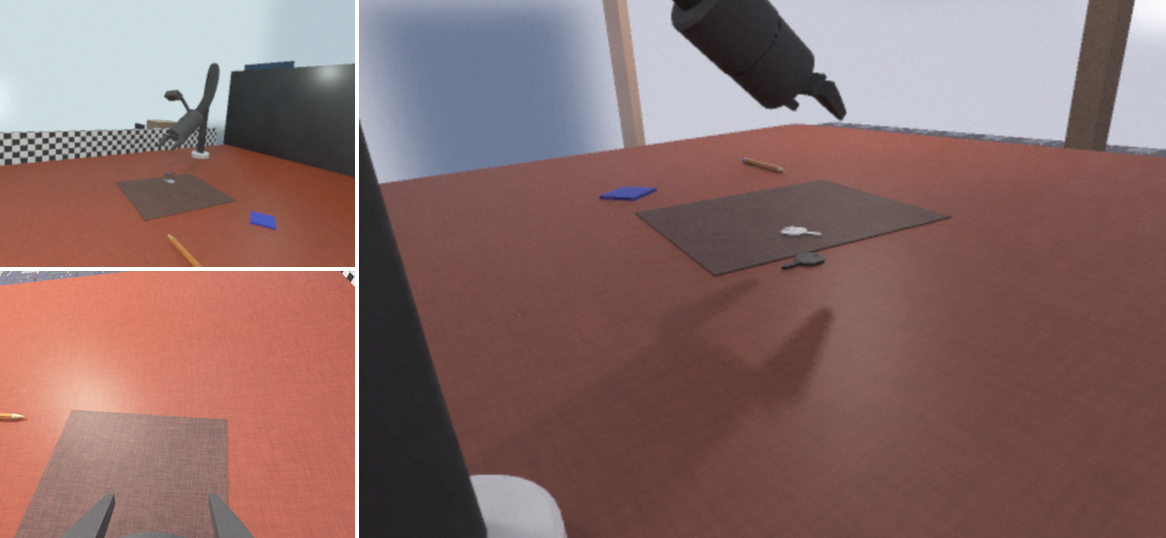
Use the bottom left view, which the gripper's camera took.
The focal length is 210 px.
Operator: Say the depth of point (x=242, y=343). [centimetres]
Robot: 40.8 centimetres.
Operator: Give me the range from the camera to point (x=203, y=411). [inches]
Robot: 13.0 inches.
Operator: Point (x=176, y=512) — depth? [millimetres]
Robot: 253 millimetres.
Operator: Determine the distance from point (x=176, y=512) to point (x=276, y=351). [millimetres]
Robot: 321 millimetres.
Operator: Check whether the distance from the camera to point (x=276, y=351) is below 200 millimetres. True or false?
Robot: False.
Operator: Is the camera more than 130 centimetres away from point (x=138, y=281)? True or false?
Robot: False.
